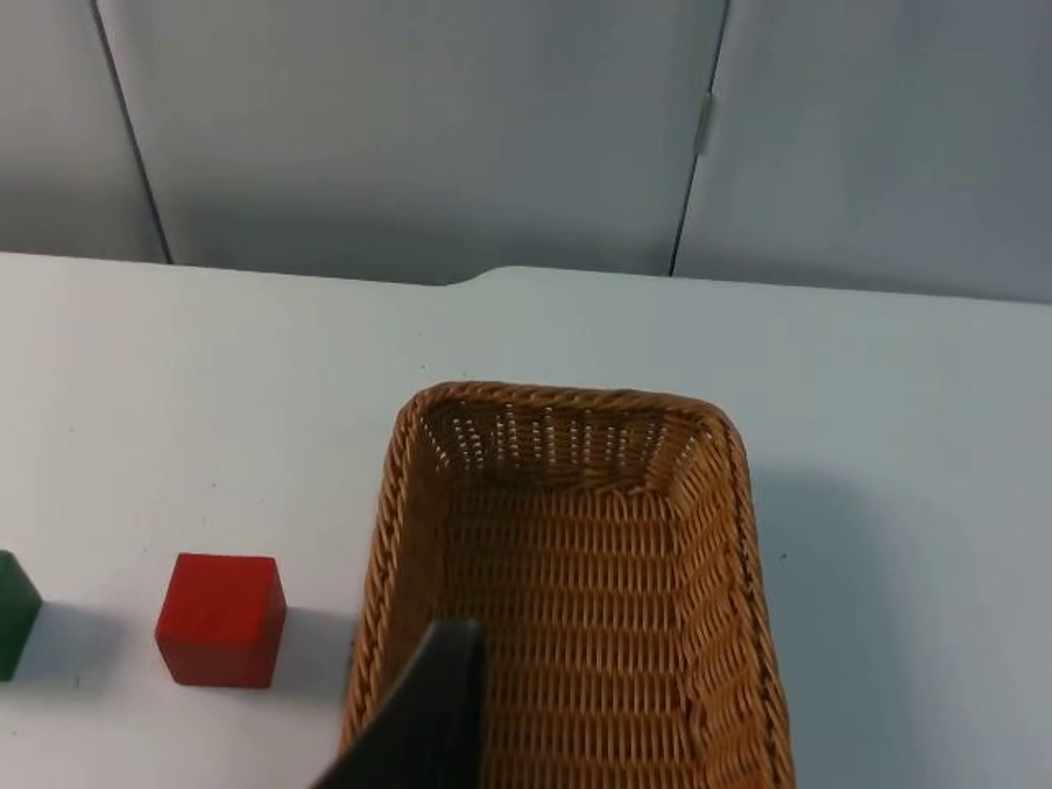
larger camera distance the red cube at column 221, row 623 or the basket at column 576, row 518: basket
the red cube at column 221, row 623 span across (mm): 66
